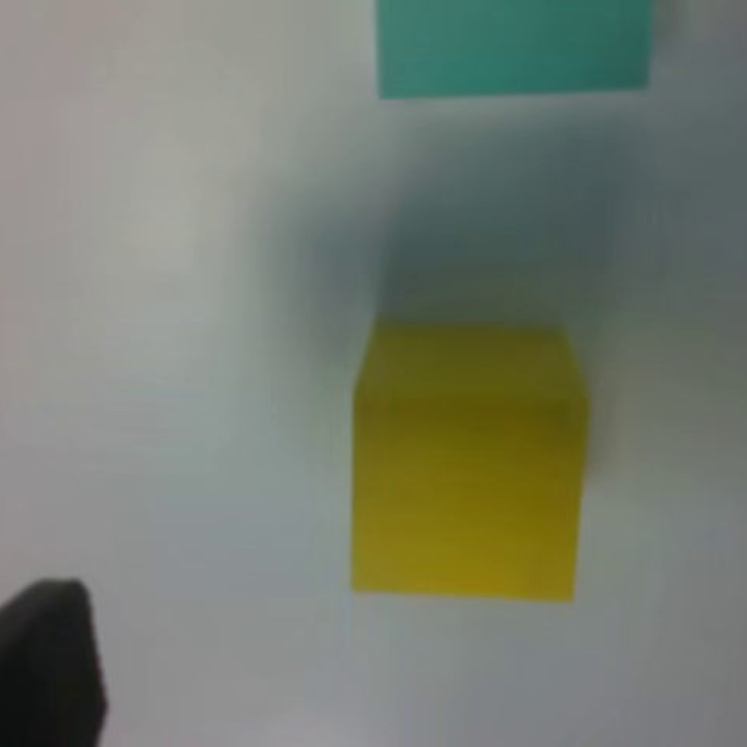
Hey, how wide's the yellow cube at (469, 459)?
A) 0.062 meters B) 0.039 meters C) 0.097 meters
B
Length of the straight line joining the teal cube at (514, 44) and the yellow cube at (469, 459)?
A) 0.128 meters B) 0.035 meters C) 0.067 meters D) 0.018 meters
C
